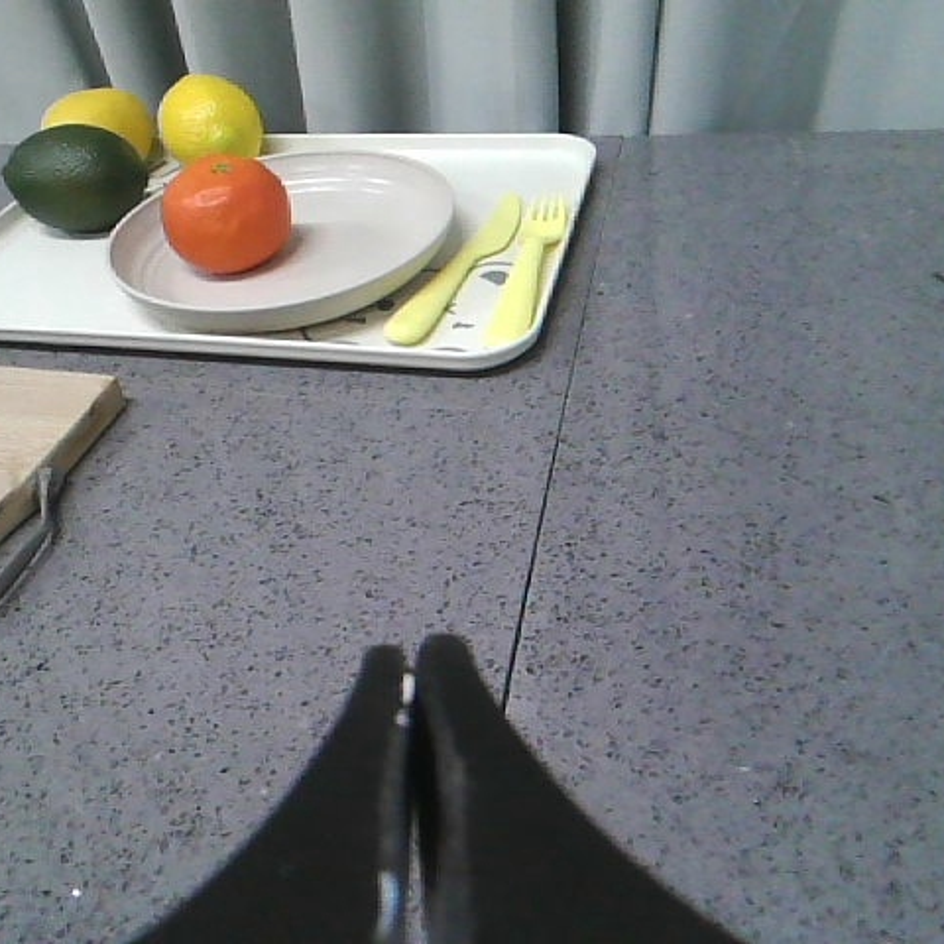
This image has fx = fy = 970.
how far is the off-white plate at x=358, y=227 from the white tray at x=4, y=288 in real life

214 mm.

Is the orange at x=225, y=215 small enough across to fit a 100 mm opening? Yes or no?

Yes.

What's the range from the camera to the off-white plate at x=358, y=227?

586 mm.

